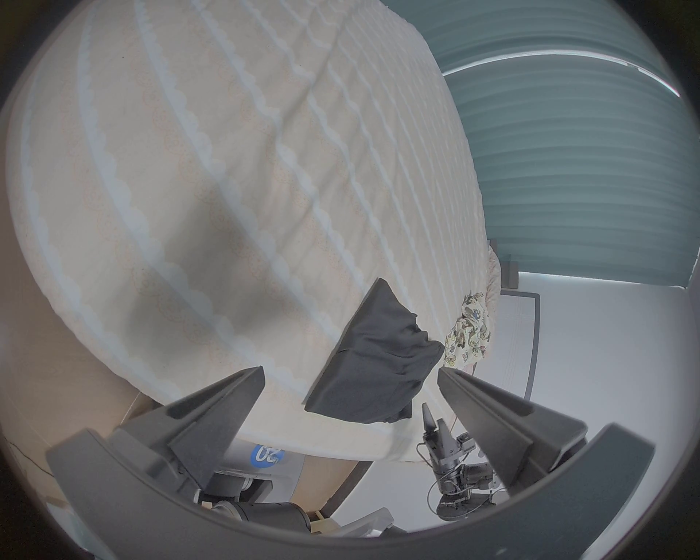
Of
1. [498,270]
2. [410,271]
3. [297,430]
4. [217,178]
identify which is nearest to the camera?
[217,178]

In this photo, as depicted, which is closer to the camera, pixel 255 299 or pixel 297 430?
pixel 255 299

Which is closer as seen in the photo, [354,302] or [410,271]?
[354,302]

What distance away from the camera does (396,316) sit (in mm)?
288

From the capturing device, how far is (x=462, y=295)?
0.69 metres

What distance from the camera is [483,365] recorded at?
1107 millimetres

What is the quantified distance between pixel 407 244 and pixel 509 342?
142.7cm

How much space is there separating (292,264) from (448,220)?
513mm

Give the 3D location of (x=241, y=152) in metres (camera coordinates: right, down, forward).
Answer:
(-0.095, -0.113, 0.133)

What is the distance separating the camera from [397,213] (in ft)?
1.02

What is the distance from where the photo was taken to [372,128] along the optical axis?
0.826 ft

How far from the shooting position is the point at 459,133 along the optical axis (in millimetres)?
693

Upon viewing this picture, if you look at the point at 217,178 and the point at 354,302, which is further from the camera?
the point at 354,302

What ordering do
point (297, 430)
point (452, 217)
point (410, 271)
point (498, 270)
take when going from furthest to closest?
point (498, 270), point (452, 217), point (410, 271), point (297, 430)

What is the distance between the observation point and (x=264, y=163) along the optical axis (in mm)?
150

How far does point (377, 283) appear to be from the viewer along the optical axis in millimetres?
277

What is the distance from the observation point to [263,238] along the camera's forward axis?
0.16 m

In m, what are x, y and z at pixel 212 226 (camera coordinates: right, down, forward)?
(-0.109, -0.044, 0.128)

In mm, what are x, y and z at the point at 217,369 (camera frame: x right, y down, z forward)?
(-116, 78, 136)

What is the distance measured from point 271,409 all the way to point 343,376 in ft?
0.31

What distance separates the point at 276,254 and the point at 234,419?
0.14 metres

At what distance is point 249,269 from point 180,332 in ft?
0.26

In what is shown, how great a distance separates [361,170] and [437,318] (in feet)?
1.39
